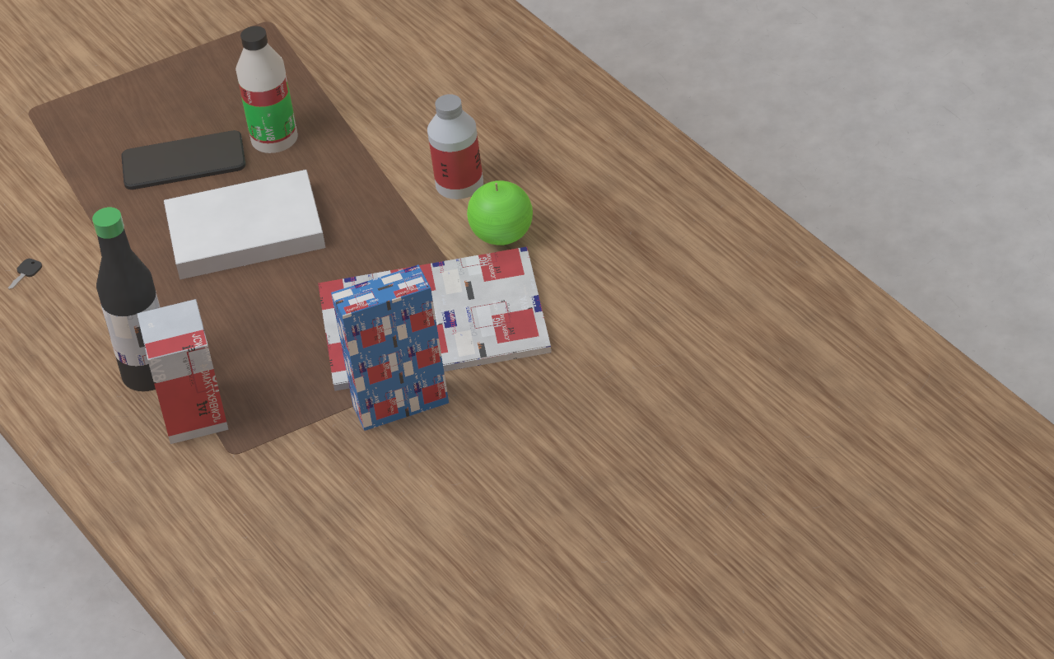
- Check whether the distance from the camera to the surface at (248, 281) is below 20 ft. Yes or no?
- yes
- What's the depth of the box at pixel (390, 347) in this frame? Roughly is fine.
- 9 ft
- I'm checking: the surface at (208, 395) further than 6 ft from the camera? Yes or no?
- yes
